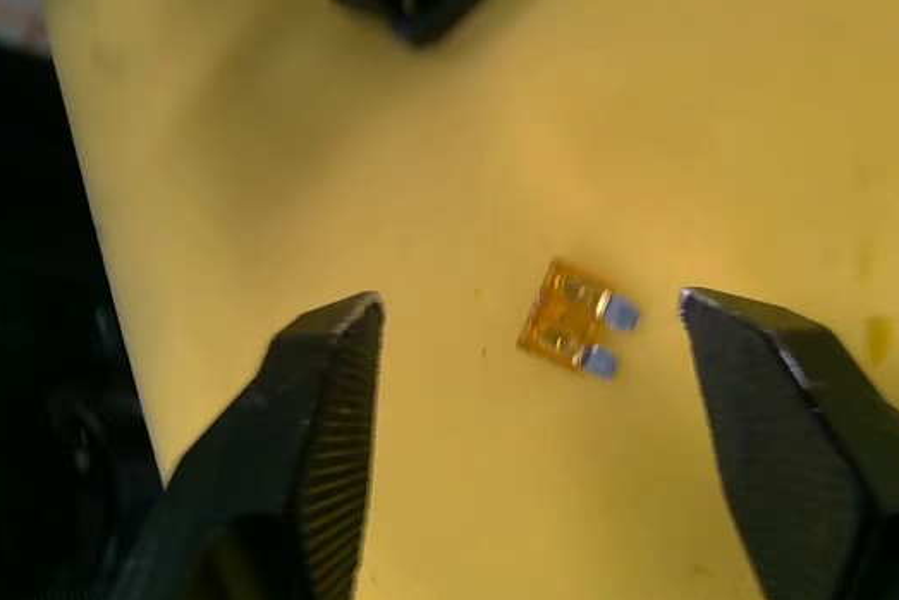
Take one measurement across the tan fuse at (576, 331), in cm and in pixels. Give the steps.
Actual size ≈ 1.7 cm
Edges: (562, 365), (599, 280)
Size in the image = √((599 − 562)² + (365 − 280)²) = 93 px
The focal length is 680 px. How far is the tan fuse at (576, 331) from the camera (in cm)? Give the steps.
Depth = focal length × actual size ÷ size in the image = 680 × 1.7 ÷ 93 = 12.4 cm
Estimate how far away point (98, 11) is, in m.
0.256
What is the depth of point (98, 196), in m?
0.240
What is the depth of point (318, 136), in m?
0.176
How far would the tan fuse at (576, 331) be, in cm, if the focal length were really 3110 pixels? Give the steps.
Depth = focal length × actual size ÷ size in the image = 3110 × 1.7 ÷ 93 = 56.8 cm
